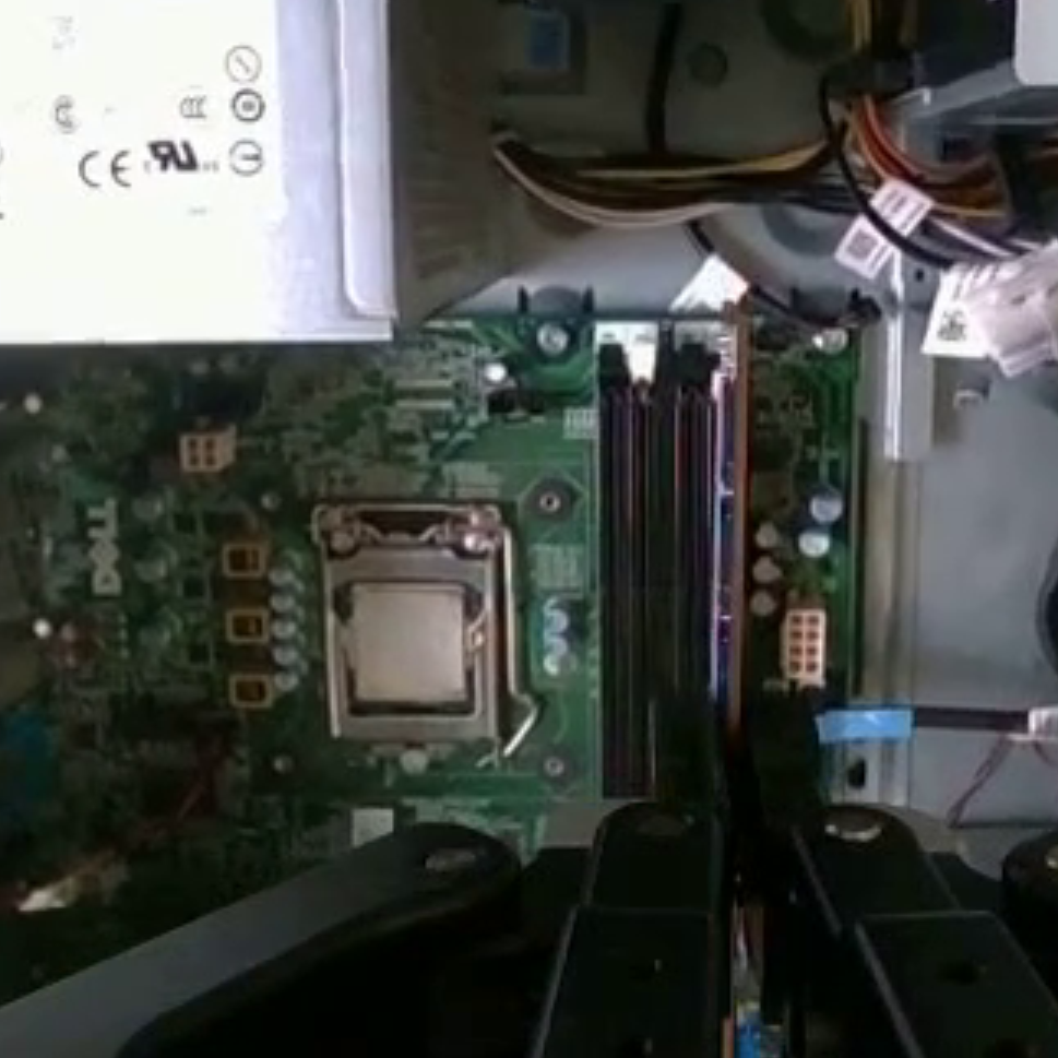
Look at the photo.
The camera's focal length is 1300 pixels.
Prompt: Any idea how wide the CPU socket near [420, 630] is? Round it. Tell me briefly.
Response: Width-wise, the CPU socket near [420, 630] comes in at 5 centimeters.

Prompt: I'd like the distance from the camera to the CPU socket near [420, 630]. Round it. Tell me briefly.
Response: Along the camera's viewing axis, the CPU socket near [420, 630] is 35 centimeters out.

